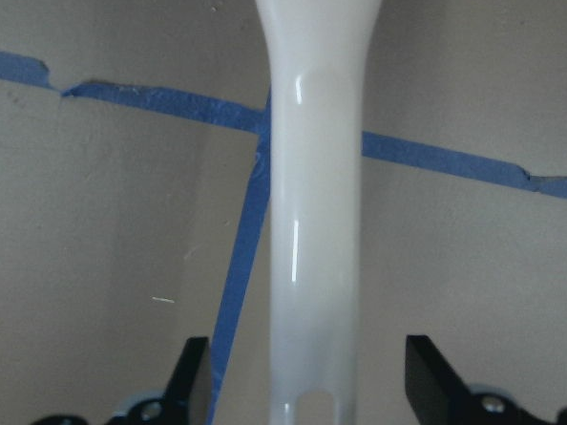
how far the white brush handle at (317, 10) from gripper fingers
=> approx. 4.6 in
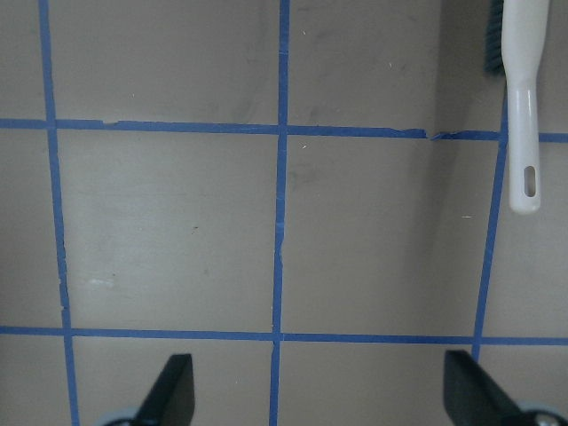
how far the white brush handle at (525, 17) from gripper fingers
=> approx. 14.6 in
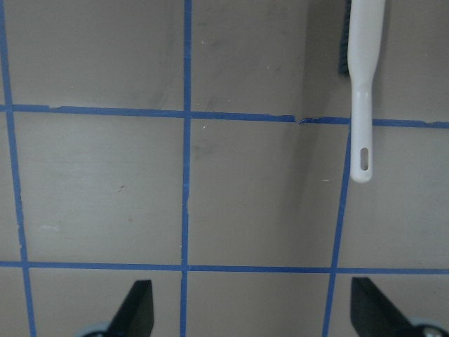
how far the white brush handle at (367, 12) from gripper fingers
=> approx. 14.4 in
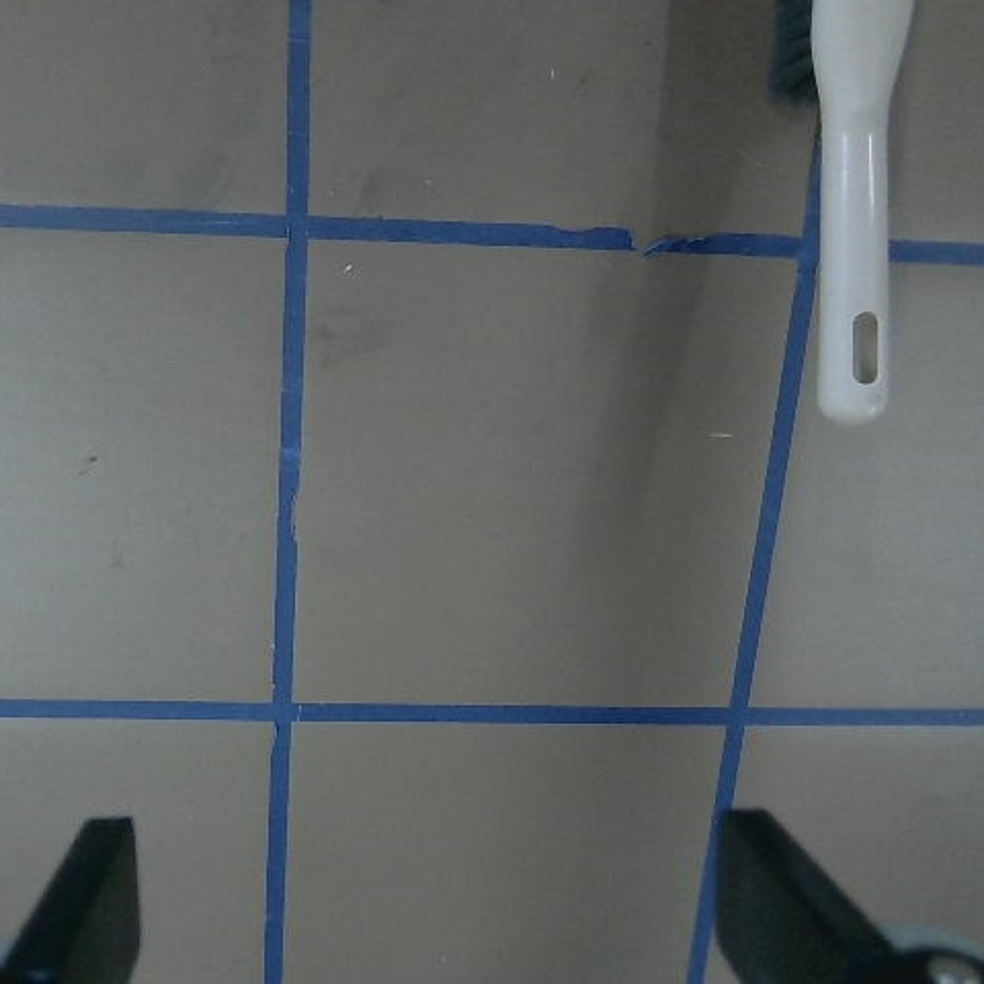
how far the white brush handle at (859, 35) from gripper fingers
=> approx. 14.2 in
